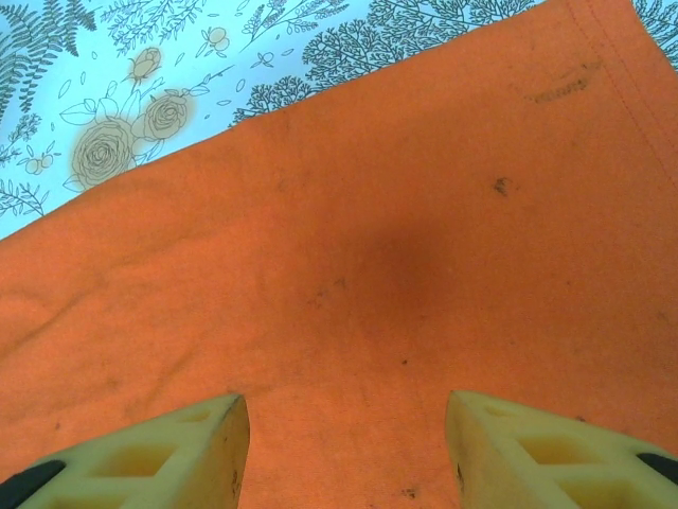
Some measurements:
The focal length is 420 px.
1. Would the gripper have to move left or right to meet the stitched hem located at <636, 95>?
right
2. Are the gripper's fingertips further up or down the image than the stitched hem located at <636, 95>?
down
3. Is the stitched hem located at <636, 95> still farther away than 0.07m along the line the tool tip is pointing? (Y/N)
Y
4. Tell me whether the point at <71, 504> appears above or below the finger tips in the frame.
below
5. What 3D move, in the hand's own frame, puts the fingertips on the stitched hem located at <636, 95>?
right: 0.117m, up: 0.060m and forward: 0.104m
